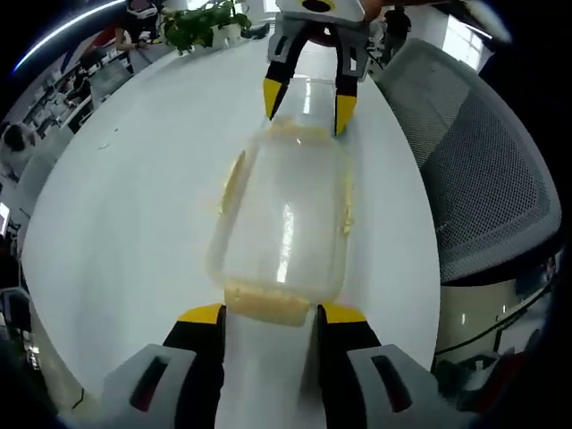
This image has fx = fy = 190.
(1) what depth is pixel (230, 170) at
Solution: Roughly 7.7 inches
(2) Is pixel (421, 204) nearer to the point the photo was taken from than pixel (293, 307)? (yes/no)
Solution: No
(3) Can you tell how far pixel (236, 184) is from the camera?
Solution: Roughly 7.4 inches
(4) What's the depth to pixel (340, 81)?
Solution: Roughly 5.8 inches
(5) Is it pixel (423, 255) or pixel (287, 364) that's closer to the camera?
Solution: Pixel (287, 364)
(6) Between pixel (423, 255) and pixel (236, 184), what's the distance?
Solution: Roughly 7.9 inches
